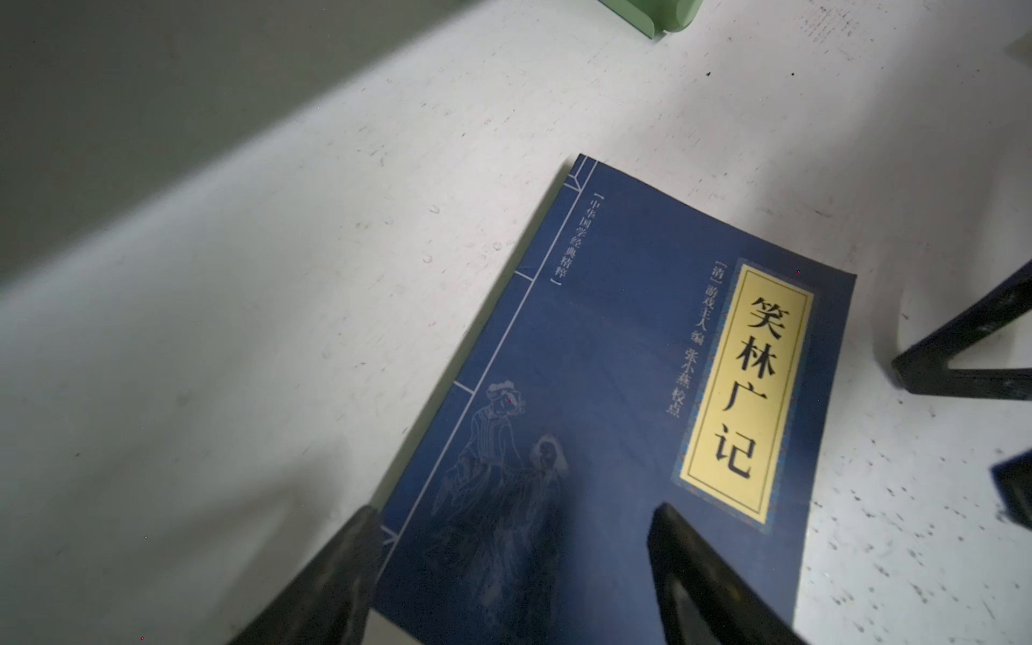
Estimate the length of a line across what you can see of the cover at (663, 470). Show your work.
True span ~ 13.0 cm
Endpoints: (456, 378), (804, 534)
Span in the image = sqrt((804 - 456)**2 + (534 - 378)**2) = 381 px
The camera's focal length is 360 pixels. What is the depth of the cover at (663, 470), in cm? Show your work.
Depth = focal length * true span / span in the image = 360 * 13.0 / 381 = 12.3 cm
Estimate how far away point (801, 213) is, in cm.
18.6
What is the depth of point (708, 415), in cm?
13.5
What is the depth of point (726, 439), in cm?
13.3
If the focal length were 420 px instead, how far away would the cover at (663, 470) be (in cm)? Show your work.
Depth = focal length * true span / span in the image = 420 * 13.0 / 381 = 14.3 cm
